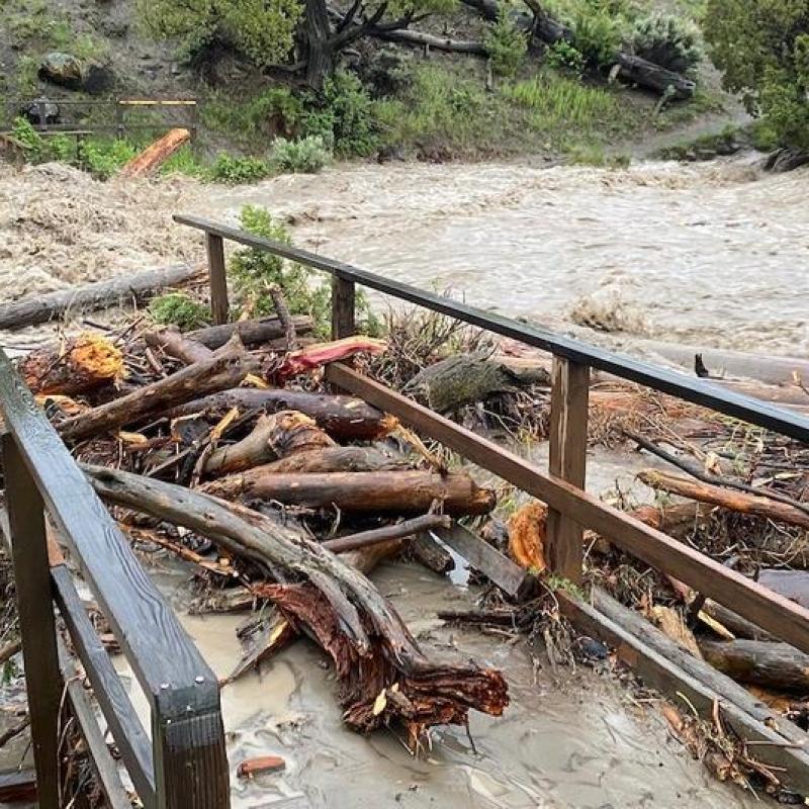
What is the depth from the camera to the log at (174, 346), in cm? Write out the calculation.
Opposite edges: (146, 330), (205, 359)
Real span across the view ≈ 36.3 cm
Span in pixels = √((205 − 146)² + (359 − 330)²) = 66 px
Focal length ≈ 1070 px
Distance from the camera = focal length × real span / span in pixels = 1070 × 36.3 / 66 = 588.5 cm
